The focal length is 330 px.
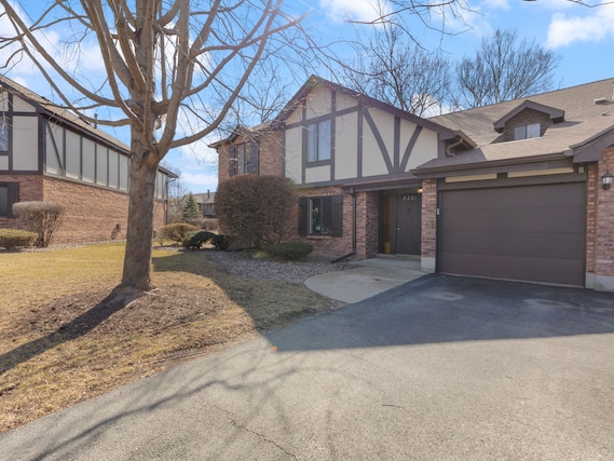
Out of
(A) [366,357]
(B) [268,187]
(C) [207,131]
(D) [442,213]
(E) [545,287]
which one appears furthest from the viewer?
(B) [268,187]

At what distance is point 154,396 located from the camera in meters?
2.73

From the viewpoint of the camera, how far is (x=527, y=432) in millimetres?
2418

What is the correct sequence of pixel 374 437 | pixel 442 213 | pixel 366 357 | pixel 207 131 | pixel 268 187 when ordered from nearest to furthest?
pixel 374 437
pixel 366 357
pixel 207 131
pixel 442 213
pixel 268 187

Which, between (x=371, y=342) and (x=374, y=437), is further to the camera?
(x=371, y=342)

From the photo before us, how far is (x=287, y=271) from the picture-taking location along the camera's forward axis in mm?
9251

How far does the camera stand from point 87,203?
58.7ft

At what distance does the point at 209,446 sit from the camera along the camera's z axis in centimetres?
216

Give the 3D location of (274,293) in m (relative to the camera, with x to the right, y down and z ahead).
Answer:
(-0.65, 1.25, 6.59)

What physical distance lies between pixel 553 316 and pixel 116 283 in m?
7.88

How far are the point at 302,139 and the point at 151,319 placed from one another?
34.4 feet

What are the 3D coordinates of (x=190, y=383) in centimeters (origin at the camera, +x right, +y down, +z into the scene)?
(-106, 139, 297)

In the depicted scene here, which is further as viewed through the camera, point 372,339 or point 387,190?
point 387,190

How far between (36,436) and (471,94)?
27.0 m

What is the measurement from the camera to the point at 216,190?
512 inches

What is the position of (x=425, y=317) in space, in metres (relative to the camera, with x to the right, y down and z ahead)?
(1.81, 1.34, 5.16)

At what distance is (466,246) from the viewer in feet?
28.9

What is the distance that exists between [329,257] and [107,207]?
49.5ft

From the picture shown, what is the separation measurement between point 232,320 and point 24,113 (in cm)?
1706

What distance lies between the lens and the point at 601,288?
704cm

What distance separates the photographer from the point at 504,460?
212 cm

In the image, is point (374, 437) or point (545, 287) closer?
point (374, 437)

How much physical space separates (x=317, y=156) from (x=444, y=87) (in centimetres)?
1409
